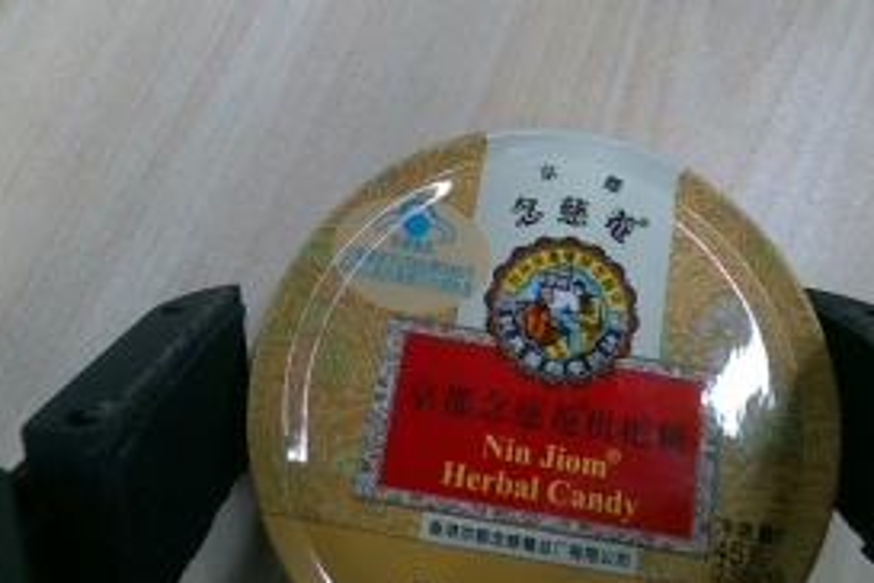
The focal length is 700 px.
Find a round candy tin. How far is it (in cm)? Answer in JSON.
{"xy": [542, 402], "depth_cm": 8.3}
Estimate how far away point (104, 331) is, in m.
0.107
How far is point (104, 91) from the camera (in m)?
0.115
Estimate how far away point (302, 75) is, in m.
0.117
